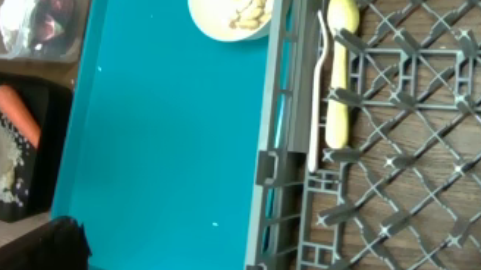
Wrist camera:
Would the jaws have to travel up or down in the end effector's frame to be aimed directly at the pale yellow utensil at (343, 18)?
down
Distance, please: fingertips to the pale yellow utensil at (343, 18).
38.2 cm
